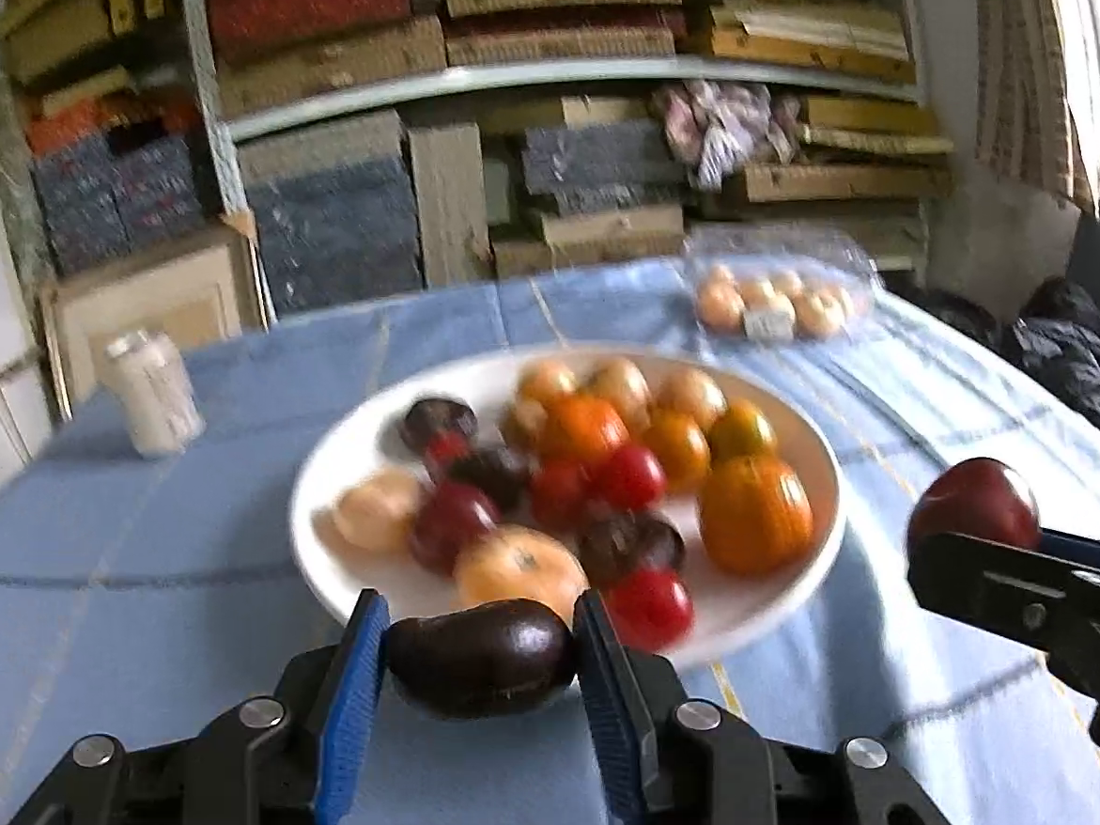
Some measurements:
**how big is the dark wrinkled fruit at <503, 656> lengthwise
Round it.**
4 centimeters.

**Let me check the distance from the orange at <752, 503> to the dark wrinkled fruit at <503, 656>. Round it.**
14 centimeters.

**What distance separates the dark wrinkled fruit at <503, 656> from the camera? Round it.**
11 centimeters.

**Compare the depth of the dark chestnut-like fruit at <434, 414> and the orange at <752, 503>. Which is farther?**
The dark chestnut-like fruit.

